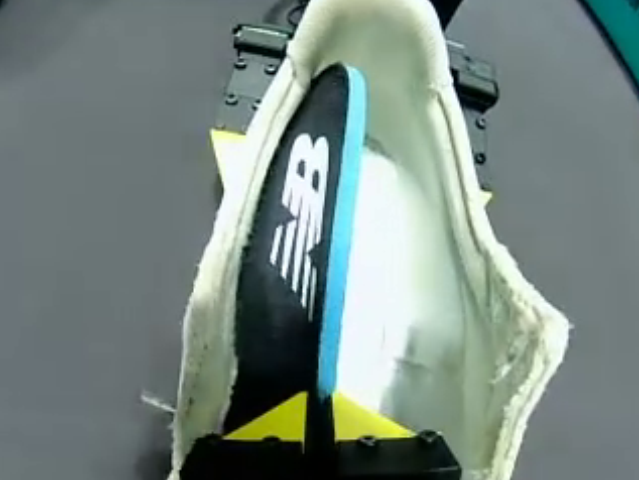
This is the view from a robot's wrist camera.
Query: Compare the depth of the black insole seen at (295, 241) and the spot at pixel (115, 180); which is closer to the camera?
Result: Between the black insole seen at (295, 241) and the spot at pixel (115, 180), the one that comes first in depth is the black insole seen at (295, 241).
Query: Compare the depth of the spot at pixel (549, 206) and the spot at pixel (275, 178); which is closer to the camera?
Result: Between the spot at pixel (549, 206) and the spot at pixel (275, 178), the one that comes first in depth is the spot at pixel (275, 178).
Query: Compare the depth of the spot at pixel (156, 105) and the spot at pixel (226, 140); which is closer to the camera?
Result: Between the spot at pixel (156, 105) and the spot at pixel (226, 140), the one that comes first in depth is the spot at pixel (226, 140).
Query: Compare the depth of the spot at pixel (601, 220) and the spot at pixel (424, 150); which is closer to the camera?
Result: Between the spot at pixel (601, 220) and the spot at pixel (424, 150), the one that comes first in depth is the spot at pixel (424, 150).
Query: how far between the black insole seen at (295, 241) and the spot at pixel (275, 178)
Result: Measured in 3D, the distance from the black insole seen at (295, 241) to the spot at pixel (275, 178) is 2.2 centimetres.
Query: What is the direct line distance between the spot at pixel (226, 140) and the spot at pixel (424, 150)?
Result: The distance of the spot at pixel (226, 140) from the spot at pixel (424, 150) is about 7.9 centimetres.
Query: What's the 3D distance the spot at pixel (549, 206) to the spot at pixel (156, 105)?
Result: A straight line from the spot at pixel (549, 206) to the spot at pixel (156, 105) would be 24.2 centimetres long.
